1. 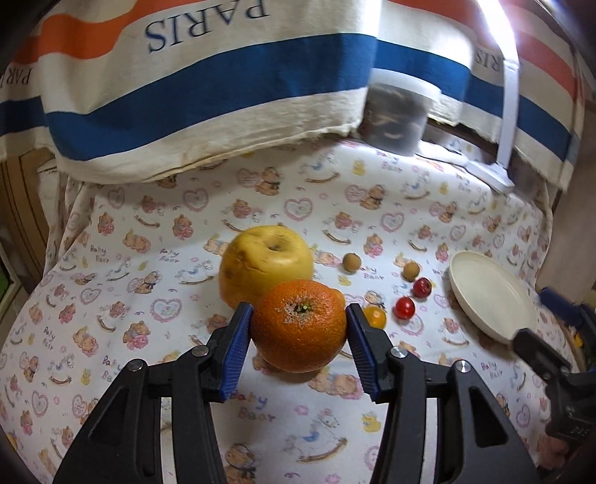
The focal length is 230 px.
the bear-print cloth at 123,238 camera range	26.7 cm.
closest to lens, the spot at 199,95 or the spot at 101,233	The spot at 199,95.
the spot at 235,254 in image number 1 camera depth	18.5 cm.
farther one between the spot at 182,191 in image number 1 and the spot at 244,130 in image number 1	The spot at 182,191 in image number 1.
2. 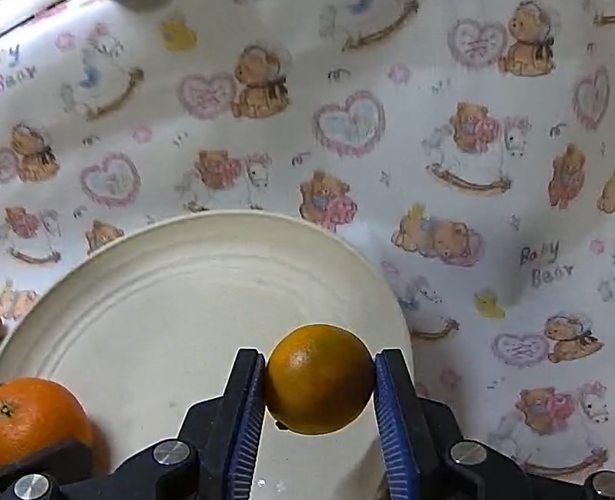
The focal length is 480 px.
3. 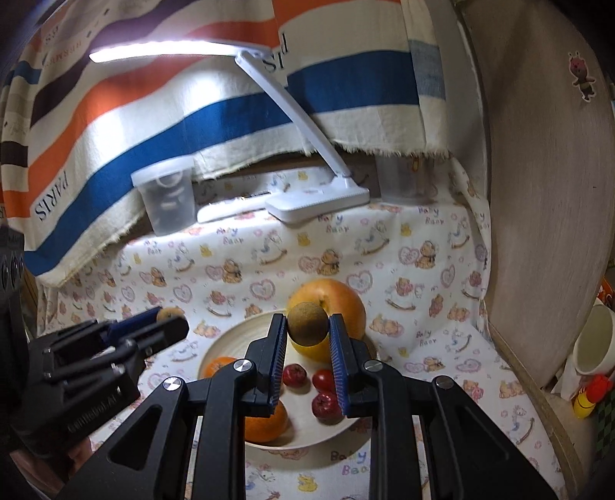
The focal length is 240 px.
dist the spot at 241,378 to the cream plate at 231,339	23.7 cm.
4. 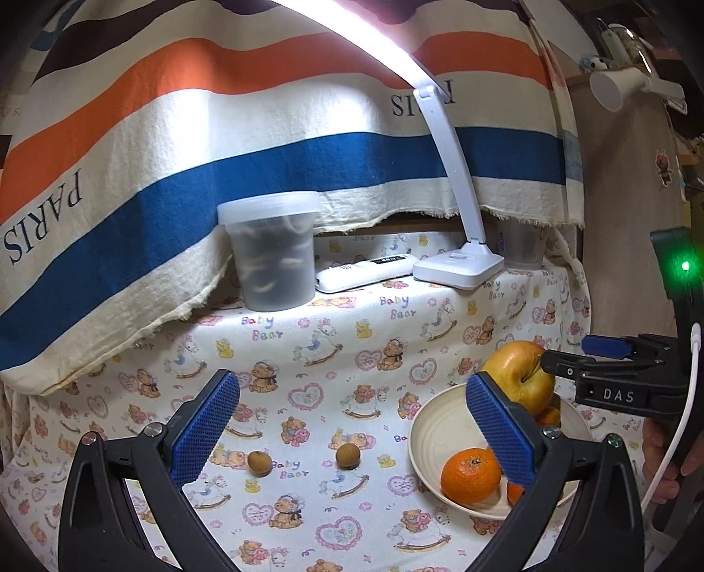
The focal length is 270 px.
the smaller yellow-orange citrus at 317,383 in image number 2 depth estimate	11.2 cm.
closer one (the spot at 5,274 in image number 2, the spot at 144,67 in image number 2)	The spot at 144,67 in image number 2.
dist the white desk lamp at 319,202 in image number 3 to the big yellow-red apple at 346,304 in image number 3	12.7 cm.
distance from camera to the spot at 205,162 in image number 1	19.8 cm.
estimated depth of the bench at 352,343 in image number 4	26.0 cm.
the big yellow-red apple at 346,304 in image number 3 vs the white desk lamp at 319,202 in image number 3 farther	The white desk lamp.
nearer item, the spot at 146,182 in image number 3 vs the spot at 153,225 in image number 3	The spot at 146,182 in image number 3.
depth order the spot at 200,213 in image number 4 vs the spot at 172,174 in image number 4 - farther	The spot at 200,213 in image number 4.
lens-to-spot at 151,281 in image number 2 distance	24.3 cm.
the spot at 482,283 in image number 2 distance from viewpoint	23.4 cm.
